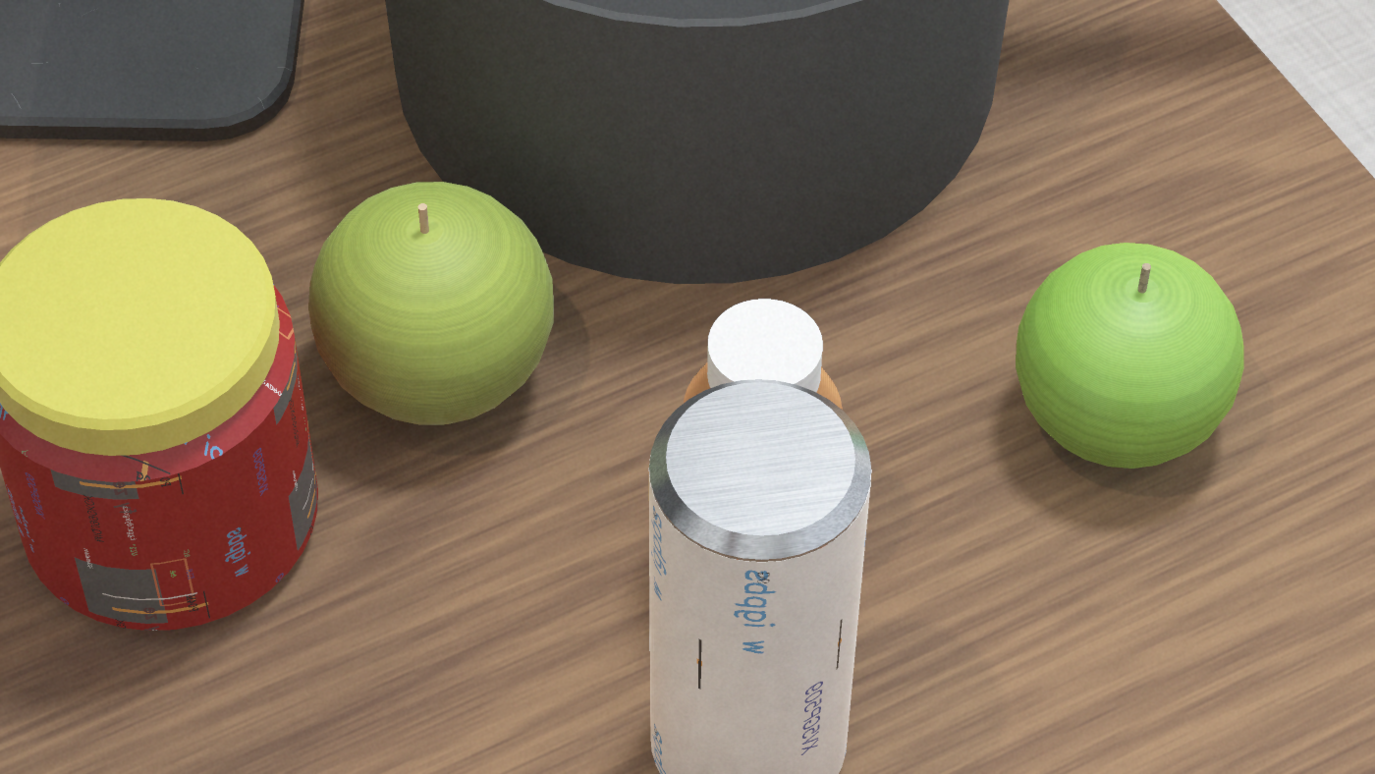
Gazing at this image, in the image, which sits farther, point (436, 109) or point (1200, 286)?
point (436, 109)

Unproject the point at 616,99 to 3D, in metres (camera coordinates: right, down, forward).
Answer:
(-0.020, -0.081, 0.871)

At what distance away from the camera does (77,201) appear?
0.95m

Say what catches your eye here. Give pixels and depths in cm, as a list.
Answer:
- jar (151, 414): 78.4 cm

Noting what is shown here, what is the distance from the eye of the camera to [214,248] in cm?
81.7

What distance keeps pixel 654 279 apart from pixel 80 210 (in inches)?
7.45

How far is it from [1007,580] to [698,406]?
0.543 ft

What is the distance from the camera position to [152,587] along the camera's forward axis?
0.83 meters

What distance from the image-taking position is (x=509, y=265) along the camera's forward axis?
866mm

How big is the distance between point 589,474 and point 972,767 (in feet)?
0.47

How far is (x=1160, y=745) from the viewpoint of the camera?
0.84 meters

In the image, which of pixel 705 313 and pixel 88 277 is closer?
pixel 88 277

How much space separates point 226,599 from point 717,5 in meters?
0.27

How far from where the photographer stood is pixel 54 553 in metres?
0.84

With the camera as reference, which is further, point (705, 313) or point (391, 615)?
point (705, 313)

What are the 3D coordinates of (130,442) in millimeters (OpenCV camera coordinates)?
(-143, 14, 788)

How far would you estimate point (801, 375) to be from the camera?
0.80 meters

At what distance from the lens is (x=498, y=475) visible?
2.927ft
